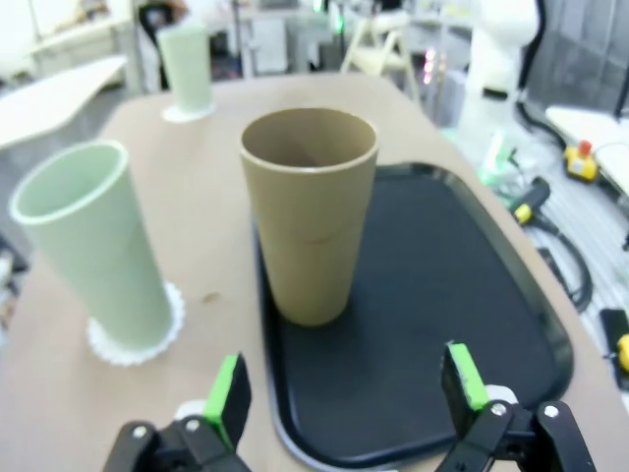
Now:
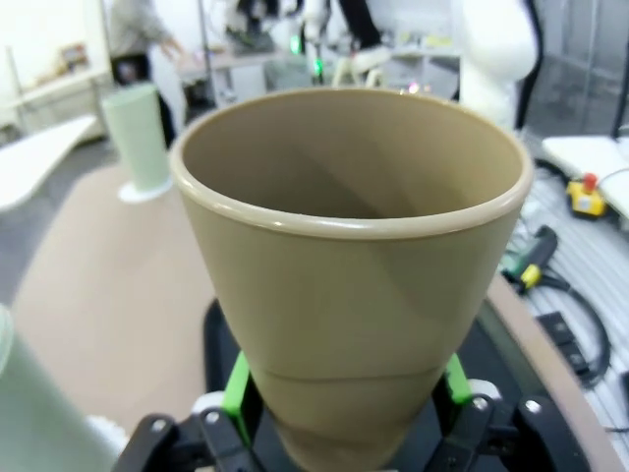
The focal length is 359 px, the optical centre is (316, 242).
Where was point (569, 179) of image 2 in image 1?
[567, 145]
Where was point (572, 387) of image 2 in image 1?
[550, 282]
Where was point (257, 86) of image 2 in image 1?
[278, 38]
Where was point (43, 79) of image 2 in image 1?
[62, 26]
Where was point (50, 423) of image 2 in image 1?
[142, 243]
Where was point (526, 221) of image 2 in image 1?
[523, 172]
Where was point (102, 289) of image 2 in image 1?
[155, 186]
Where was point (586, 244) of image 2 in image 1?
[577, 201]
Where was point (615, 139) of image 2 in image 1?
[617, 118]
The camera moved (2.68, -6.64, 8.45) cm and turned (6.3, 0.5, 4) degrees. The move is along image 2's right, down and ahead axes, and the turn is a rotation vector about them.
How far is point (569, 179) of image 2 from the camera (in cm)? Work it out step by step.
Same point in image 1: (567, 145)
Lens distortion: too large to triangulate
Estimated depth ≈ 71.6 cm
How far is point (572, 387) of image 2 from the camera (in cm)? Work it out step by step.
Same point in image 1: (550, 282)
Lens distortion: too large to triangulate
Estimated depth ≈ 24.0 cm
